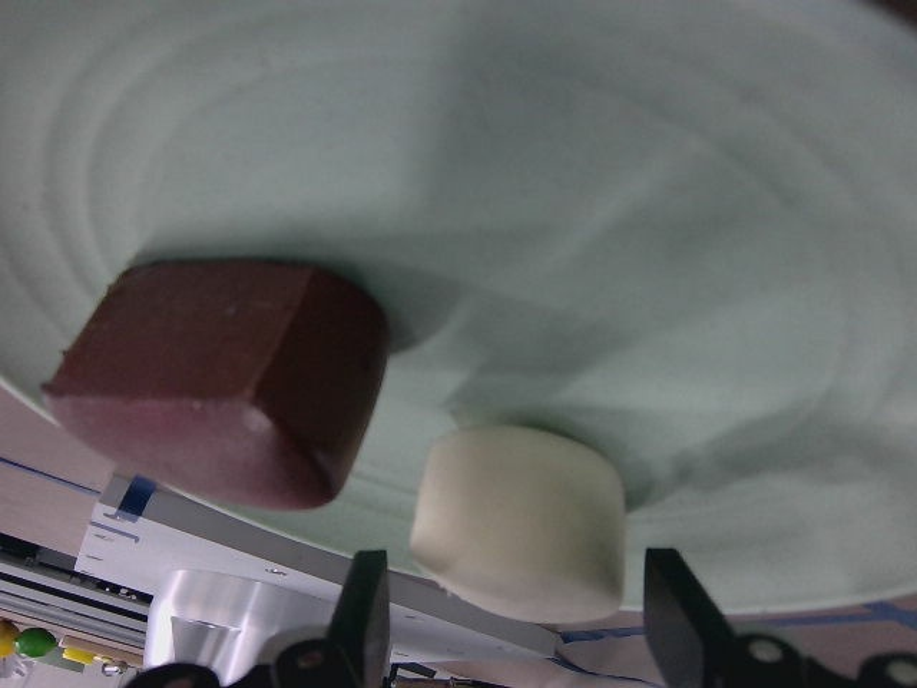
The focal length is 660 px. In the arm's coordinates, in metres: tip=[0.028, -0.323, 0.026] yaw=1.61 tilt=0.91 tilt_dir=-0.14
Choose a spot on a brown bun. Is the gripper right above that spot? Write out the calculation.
Brown bun: pixel (231, 379)
Spot straight below the gripper: (513, 584)
Gap right in the image ≈ -0.049 m
Gap up in the image ≈ 0.078 m
Image right, in the arm's axes = (cos(yaw), sin(yaw)) = (cos(1.61), sin(1.61)) = (-0.039, 0.999)
Image up, in the arm's axes = (-sin(yaw), cos(yaw)) = (-0.999, -0.039)
Move = gap right × image right + gap up × image up = -0.049 × (-0.039, 0.999) + 0.078 × (-0.999, -0.039) = (-0.076, -0.052) m
Goal = tip + move = (0.028, -0.323) + (-0.076, -0.052) = (-0.048, -0.375) m
Length of the move = √((-0.076)² + (-0.052)²) = 0.092 m
Lined up (within 0.02 m)? 0.092 ≥ 0.02, so no
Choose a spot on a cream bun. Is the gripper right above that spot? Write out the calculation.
Cream bun: pixel (523, 523)
Spot straight below the gripper: (513, 584)
Gap right in the image ≈ 0.000 m
Gap up in the image ≈ 0.028 m
Image right, in the arm's axes = (cos(yaw), sin(yaw)) = (cos(1.61), sin(1.61)) = (-0.039, 0.999)
Image up, in the arm's axes = (-sin(yaw), cos(yaw)) = (-0.999, -0.039)
Move = gap right × image right + gap up × image up = 0.000 × (-0.039, 0.999) + 0.028 × (-0.999, -0.039) = (-0.028, -0.001) m
Goal = tip + move = (0.028, -0.323) + (-0.028, -0.001) = (0.000, -0.324) m
Length of the move = √((-0.028)² + (-0.001)²) = 0.028 m
Lined up (within 0.02 m)? 0.028 ≥ 0.02, so no
